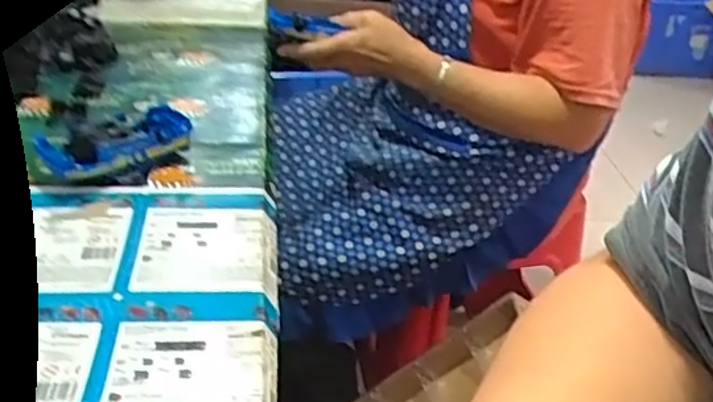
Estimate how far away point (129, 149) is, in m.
0.728
